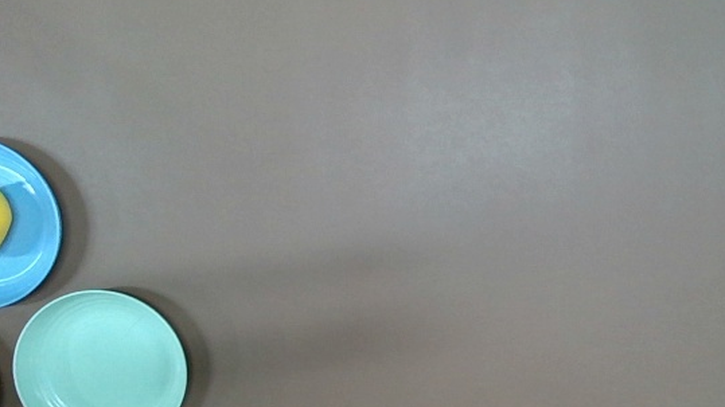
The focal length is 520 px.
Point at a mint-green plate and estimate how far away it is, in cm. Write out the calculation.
Position in the image: (98, 360)
Edges: (14, 370), (186, 370)
Size in the image = 186 − 14 = 172 px
Actual size ≈ 20.2 cm
Depth = focal length × actual size / size in the image = 520 × 20.2 / 172 = 61.1 cm
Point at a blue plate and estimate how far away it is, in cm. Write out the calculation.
Position in the image: (30, 249)
Edges: (30, 163), (30, 293)
Size in the image = 293 − 163 = 130 px
Actual size ≈ 15.0 cm
Depth = focal length × actual size / size in the image = 520 × 15.0 / 130 = 60.0 cm
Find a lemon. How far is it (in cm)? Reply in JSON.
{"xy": [6, 216], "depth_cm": 57.3}
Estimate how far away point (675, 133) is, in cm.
61.6
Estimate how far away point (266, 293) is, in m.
0.626
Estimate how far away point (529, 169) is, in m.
0.616
